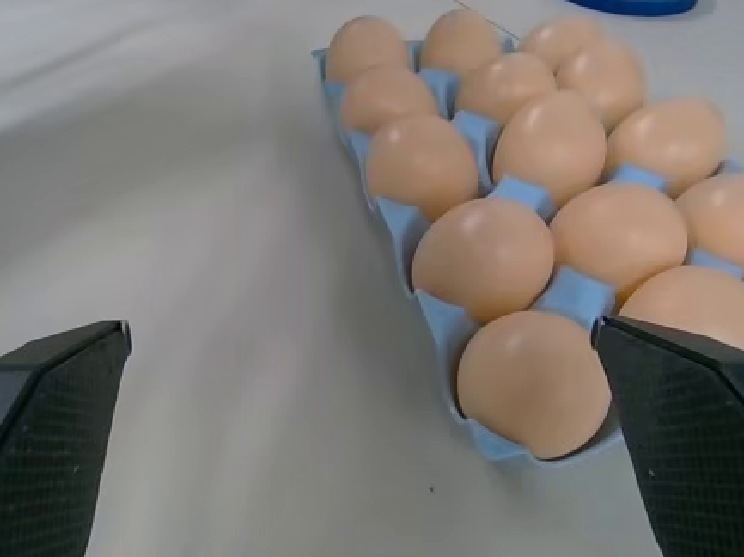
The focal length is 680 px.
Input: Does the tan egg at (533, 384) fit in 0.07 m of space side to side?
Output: yes
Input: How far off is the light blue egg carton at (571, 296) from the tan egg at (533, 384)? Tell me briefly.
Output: Estimated: 0.046 m.
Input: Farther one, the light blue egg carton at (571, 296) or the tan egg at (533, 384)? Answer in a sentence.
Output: The light blue egg carton is farther.
